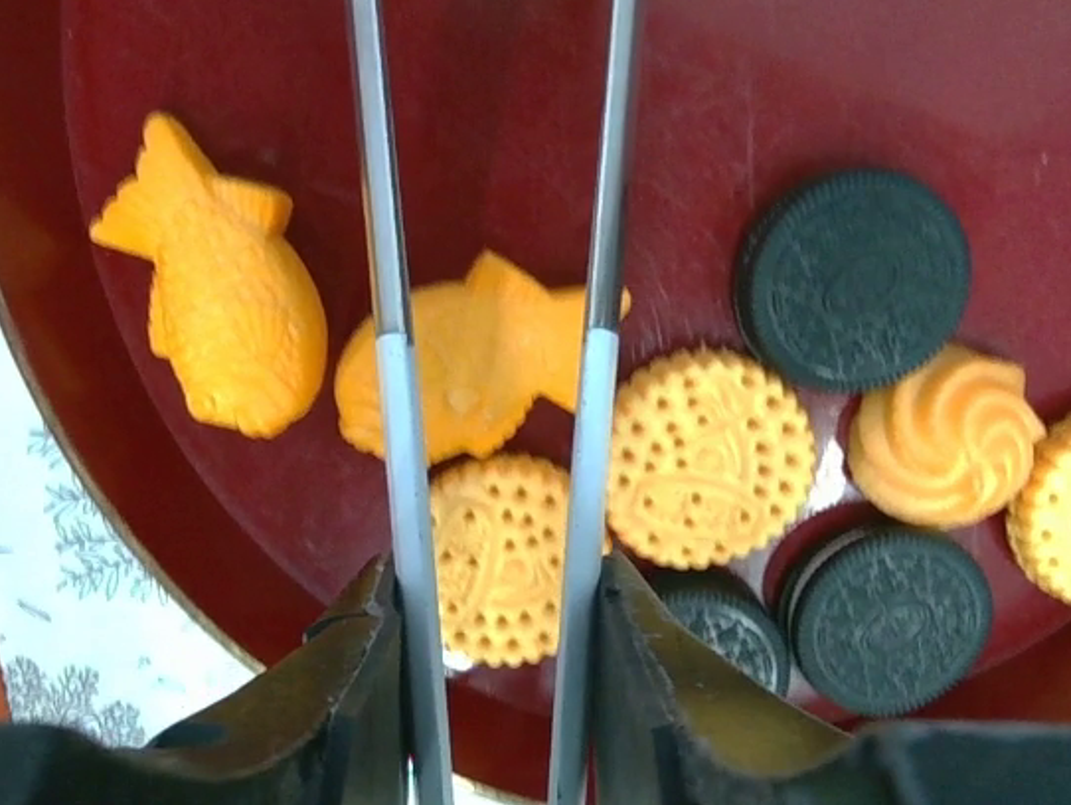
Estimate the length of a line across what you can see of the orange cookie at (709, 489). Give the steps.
Real size ~ 4.7 cm
Edge pixels: (702, 566), (723, 351)
Apparent size = sqrt((723 - 702)**2 + (566 - 351)**2) = 216 px
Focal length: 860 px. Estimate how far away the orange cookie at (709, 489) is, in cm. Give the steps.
Distance from the camera = focal length * real size / apparent size = 860 * 4.7 / 216 = 18.7 cm
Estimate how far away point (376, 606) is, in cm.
11.4
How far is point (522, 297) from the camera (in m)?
0.169
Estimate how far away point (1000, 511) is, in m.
0.196
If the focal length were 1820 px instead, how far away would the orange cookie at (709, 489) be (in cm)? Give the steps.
Distance from the camera = focal length * real size / apparent size = 1820 * 4.7 / 216 = 39.6 cm
